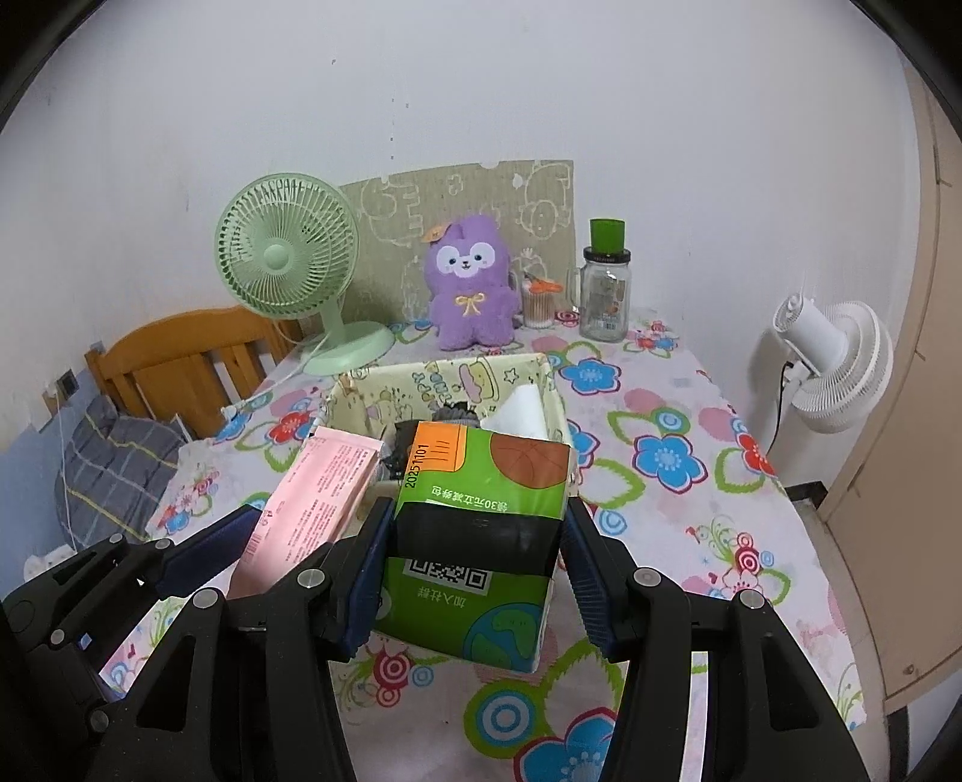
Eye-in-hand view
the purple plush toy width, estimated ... 0.13 metres
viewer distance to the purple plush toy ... 0.54 metres
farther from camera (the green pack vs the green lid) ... the green lid
